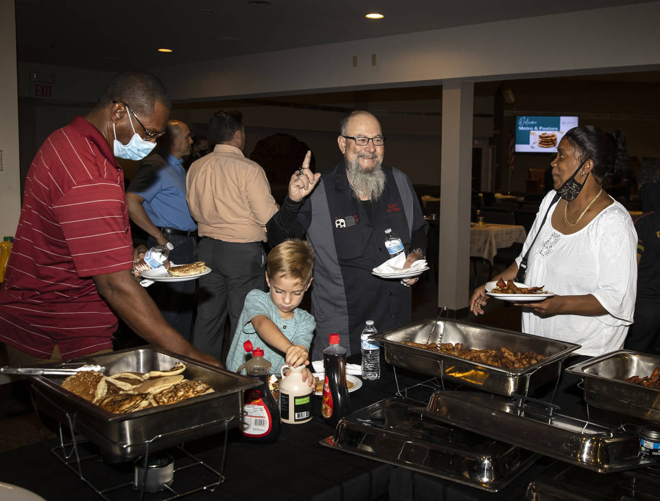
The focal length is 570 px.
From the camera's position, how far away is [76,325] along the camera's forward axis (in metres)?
1.72

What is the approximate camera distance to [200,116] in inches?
435

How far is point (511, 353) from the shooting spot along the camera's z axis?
170 cm

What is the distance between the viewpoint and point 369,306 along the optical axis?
8.20ft

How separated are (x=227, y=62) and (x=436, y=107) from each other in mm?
8388

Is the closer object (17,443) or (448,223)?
(17,443)

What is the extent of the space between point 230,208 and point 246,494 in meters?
2.70

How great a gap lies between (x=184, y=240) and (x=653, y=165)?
309cm

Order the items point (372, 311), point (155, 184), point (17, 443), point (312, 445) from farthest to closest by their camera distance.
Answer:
point (155, 184) → point (17, 443) → point (372, 311) → point (312, 445)

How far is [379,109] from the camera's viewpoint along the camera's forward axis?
14461 mm

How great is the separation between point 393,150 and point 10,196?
11.9 meters

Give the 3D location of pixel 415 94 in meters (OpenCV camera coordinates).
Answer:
(2.11, -3.85, 14.09)

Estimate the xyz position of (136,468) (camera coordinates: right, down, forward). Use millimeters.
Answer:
(-393, 442, 1160)

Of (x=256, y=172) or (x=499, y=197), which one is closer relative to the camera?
(x=256, y=172)

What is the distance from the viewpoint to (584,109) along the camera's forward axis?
14.5 meters

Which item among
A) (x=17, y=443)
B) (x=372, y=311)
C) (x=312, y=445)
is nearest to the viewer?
(x=312, y=445)

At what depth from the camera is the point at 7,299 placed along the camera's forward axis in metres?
1.73

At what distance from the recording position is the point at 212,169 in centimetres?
374

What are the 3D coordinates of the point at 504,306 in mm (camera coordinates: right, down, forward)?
(2024, 655, 6641)

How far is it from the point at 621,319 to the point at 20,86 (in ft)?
29.3

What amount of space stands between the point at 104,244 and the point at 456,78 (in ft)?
16.5

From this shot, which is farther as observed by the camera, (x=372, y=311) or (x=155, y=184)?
(x=155, y=184)

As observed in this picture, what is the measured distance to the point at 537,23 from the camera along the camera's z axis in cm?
520
